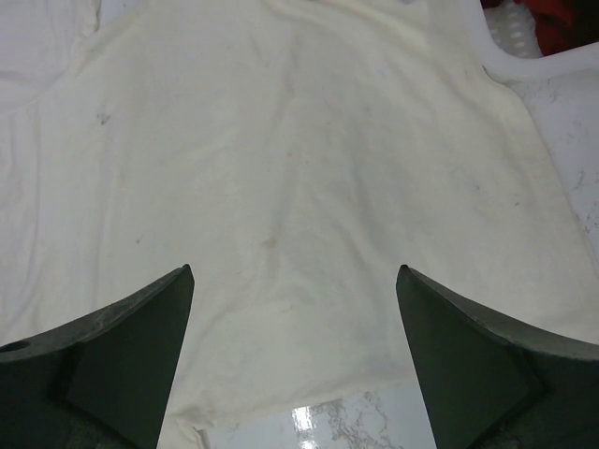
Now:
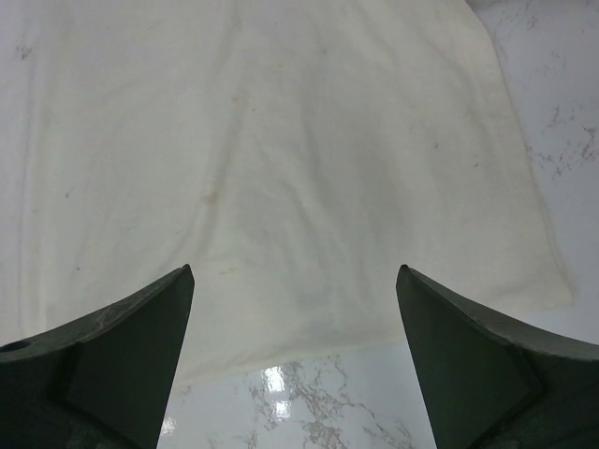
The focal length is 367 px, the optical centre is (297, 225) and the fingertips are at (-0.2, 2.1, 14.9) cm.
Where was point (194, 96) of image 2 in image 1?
[252, 153]
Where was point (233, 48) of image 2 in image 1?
[286, 110]
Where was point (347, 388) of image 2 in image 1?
[388, 431]
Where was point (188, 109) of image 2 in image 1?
[247, 164]
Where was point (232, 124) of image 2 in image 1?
[287, 176]
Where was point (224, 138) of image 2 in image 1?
[280, 188]
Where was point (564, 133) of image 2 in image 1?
[590, 194]
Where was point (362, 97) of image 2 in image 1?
[404, 149]
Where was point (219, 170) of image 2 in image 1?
[277, 217]
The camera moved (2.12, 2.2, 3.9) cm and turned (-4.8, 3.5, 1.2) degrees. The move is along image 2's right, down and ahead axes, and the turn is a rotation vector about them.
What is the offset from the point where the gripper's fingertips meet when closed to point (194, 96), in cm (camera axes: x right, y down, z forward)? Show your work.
Match in image 1: (252, 153)
Lens distortion: small
Corrected for the turn = (252, 153) rotated by (4.8, -3.5, -1.2) degrees = (226, 121)
Parallax in x = 226 - 194 = 32 px
Pixels from centre = 226 - 297 = -71 px
Depth = (focal length * move right - pixels from centre * move ahead) / parallax = (367 * 2.12 - (-71) * 3.9) / 32 = (778.04 - (-276.9)) / 32 = 1054.94 / 32 = 33.0 cm
Right of the camera = (x - centre x) * depth / focal length = (194 - 297) * 33.0 / 367 = -9.3 cm
Down from the camera = (y - centre y) * depth / focal length = (96 - 225) * 33.0 / 367 = -11.6 cm
From the fingertips = (right, down, depth) - fingertips = (-9.3, -11.6, 33.0) - (-0.2, 2.1, 14.9) = (-9.1, -13.7, 18.1) cm
If I closed now, would that point be between the fingertips? no
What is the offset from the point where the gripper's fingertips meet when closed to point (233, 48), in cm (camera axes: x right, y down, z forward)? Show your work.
Match in image 1: (286, 110)
Lens distortion: small
Corrected for the turn = (286, 110) rotated by (4.8, -3.5, -1.2) degrees = (260, 75)
Parallax in x = 260 - 233 = 27 px
Pixels from centre = 260 - 297 = -37 px
Depth = (focal length * move right - pixels from centre * move ahead) / parallax = (367 * 2.12 - (-37) * 3.9) / 27 = (778.04 - (-144.3)) / 27 = 922.34 / 27 = 34.2 cm
Right of the camera ≈ -6.0 cm
Down from the camera ≈ -16.6 cm
From the fingertips = (right, down, depth) - fingertips = (-6.0, -16.6, 34.2) - (-0.2, 2.1, 14.9) = (-5.8, -18.7, 19.3) cm
If I closed now, would that point be between the fingertips? no
